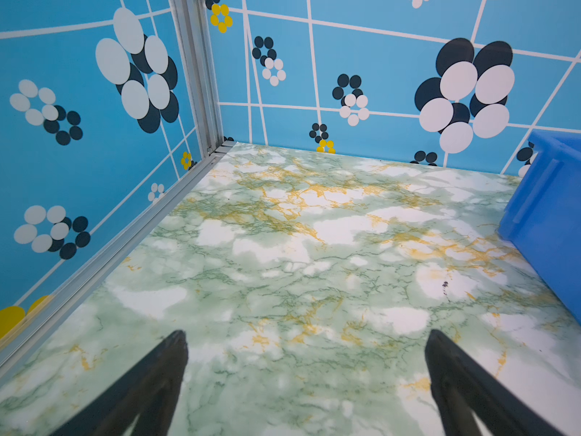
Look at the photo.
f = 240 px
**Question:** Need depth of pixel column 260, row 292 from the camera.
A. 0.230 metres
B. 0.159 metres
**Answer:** A.

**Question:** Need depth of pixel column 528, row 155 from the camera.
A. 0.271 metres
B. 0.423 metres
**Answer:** B.

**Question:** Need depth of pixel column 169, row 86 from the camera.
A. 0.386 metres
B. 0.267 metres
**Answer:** A.

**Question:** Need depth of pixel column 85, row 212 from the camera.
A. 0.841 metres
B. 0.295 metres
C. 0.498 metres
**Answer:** B.

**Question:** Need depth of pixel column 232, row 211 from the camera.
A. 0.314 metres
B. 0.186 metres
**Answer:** A.

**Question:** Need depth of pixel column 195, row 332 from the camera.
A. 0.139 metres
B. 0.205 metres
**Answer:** B.

